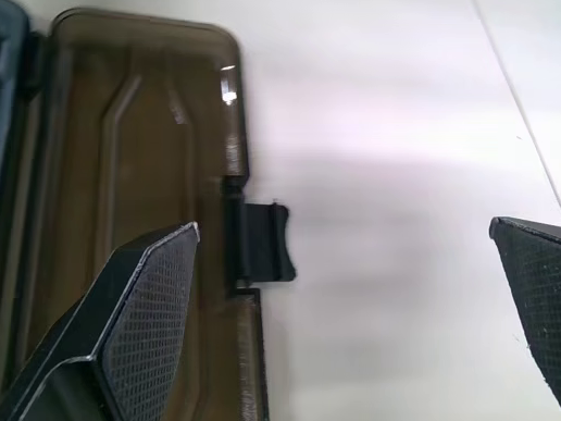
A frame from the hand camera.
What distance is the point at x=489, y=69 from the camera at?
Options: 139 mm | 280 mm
280 mm
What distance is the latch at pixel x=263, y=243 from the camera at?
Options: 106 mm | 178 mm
178 mm
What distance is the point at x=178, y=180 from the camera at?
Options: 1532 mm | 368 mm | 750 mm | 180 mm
180 mm
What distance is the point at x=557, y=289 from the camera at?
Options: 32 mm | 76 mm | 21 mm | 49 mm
76 mm
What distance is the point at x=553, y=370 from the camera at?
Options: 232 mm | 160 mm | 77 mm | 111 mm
77 mm
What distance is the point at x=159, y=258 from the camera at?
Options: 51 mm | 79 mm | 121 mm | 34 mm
79 mm
